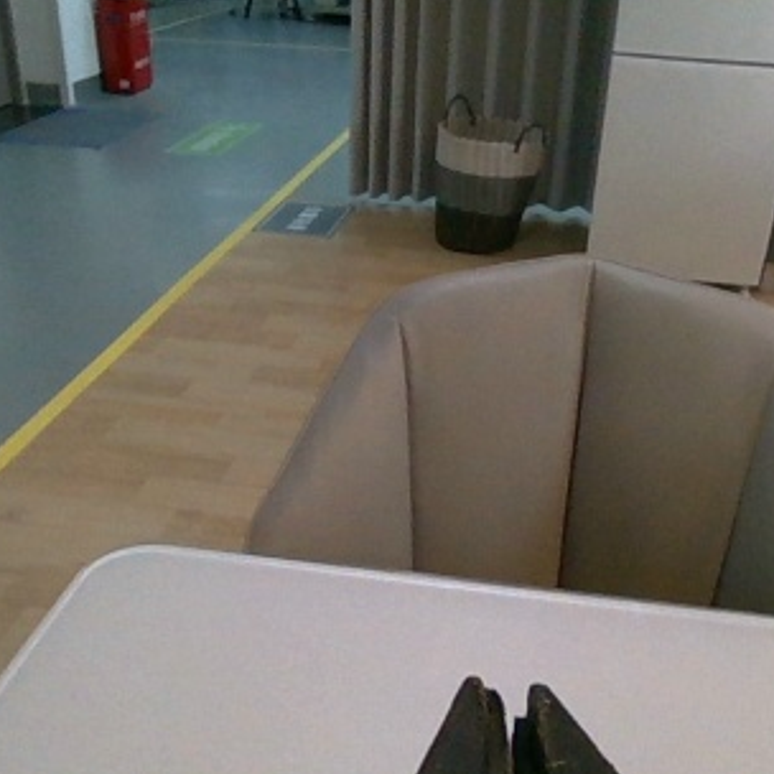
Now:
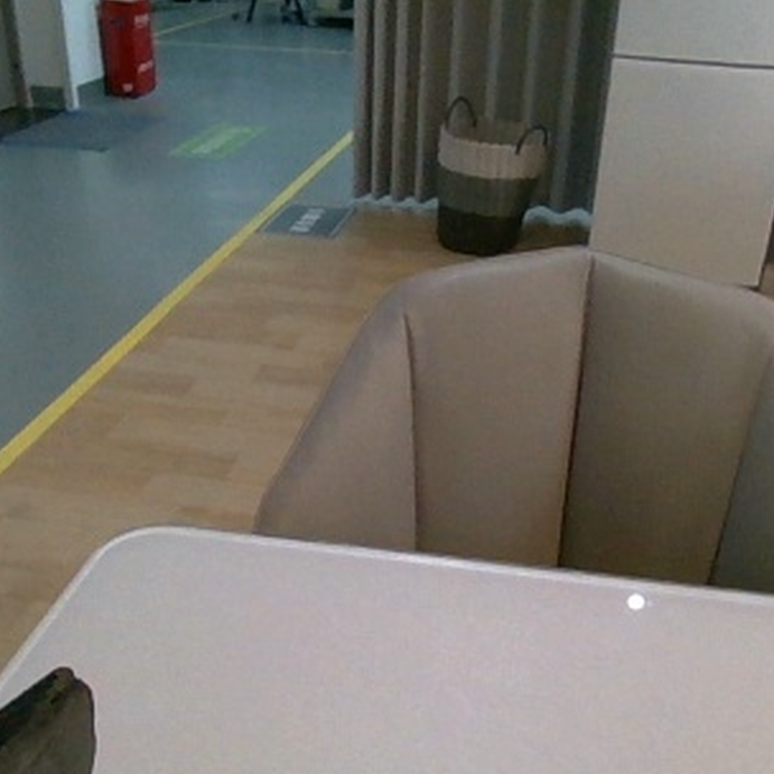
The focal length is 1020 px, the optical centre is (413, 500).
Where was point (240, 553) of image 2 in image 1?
[231, 573]
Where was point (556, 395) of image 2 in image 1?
[556, 409]
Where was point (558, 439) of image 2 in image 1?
[559, 453]
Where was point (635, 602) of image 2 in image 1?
[637, 624]
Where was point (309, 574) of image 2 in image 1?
[302, 594]
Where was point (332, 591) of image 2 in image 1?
[325, 613]
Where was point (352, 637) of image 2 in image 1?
[346, 662]
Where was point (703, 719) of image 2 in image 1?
[710, 749]
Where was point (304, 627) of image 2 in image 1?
[296, 652]
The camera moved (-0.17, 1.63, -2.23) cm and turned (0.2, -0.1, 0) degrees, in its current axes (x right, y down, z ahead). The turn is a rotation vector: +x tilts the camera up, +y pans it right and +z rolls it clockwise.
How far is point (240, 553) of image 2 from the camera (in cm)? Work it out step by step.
Same point in image 1: (231, 573)
Lens distortion: small
With the camera's turn undone = (231, 573) rotated by (-0.2, 0.1, 0) degrees = (233, 577)
Shift in y = 577 - 553 = 24 px
Pixels from centre = 577 - 500 = 77 px
Depth = (focal length × move down - pixels from centre × move ahead) / shift = (1020 × 1.63 - 77 × (-2.23)) / 24 = (1662.6 - (-171.71)) / 24 = 1834.31 / 24 = 76.4 cm
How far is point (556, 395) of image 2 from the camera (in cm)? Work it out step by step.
Same point in image 1: (556, 409)
Lens distortion: small
With the camera's turn undone = (556, 409) rotated by (-0.2, 0.1, 0) degrees = (558, 413)
Shift in y = 413 - 395 = 18 px
Pixels from centre = 413 - 500 = -87 px
Depth = (focal length × move down - pixels from centre × move ahead) / shift = (1020 × 1.63 - (-87) × (-2.23)) / 18 = (1662.6 - 194.01) / 18 = 1468.59 / 18 = 81.6 cm
